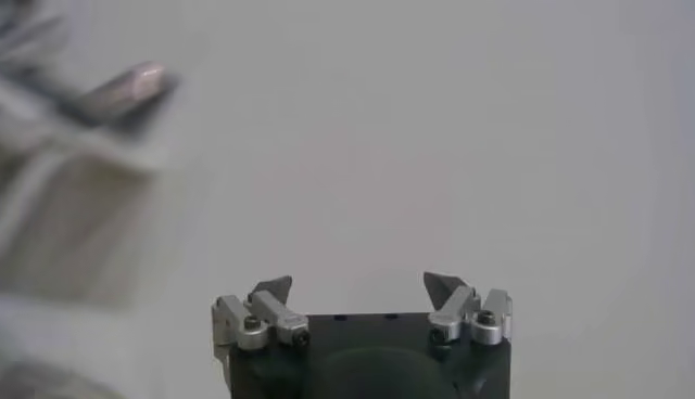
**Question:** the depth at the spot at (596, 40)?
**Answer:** 39.8 cm

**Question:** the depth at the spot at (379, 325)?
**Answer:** 15.4 cm

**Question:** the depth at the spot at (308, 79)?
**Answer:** 42.1 cm

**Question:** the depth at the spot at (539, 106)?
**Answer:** 40.1 cm

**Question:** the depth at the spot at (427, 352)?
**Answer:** 13.6 cm

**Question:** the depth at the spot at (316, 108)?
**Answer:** 41.5 cm

